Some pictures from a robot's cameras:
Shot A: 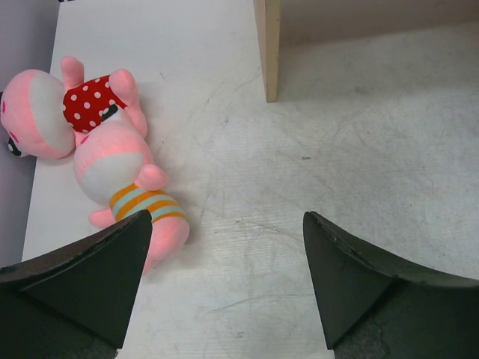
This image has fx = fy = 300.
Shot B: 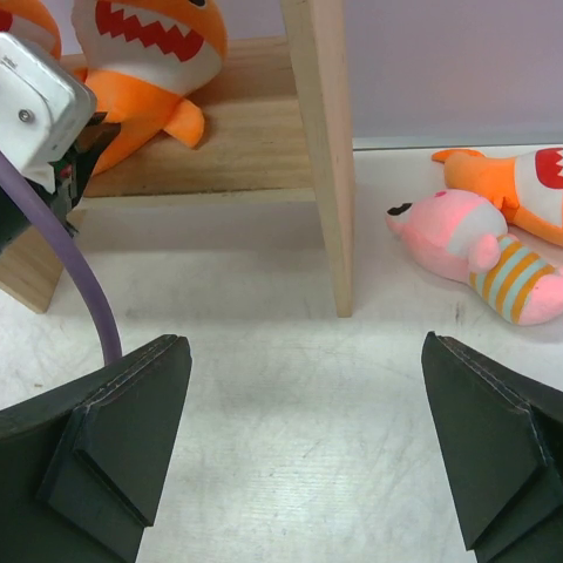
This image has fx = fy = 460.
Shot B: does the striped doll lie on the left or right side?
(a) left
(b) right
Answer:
(b)
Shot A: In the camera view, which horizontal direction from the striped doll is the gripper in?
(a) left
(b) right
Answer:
(b)
